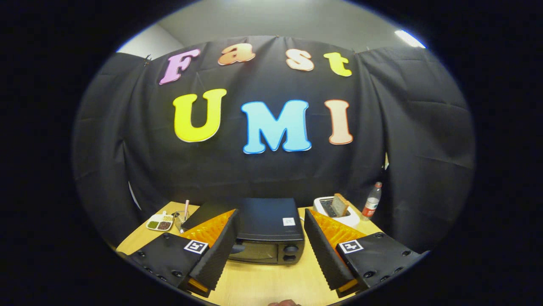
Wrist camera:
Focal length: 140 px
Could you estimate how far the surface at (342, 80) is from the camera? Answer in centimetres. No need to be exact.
Estimated at 82 centimetres.
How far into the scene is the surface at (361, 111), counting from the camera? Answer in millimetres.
Looks like 835 millimetres.
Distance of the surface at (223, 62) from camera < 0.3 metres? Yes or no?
No
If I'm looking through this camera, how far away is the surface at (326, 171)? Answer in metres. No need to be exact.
Estimated at 0.83 metres.
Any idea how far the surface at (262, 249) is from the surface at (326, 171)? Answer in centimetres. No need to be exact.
68 centimetres
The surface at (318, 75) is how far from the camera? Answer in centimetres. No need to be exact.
The camera is 78 centimetres from the surface at (318, 75).
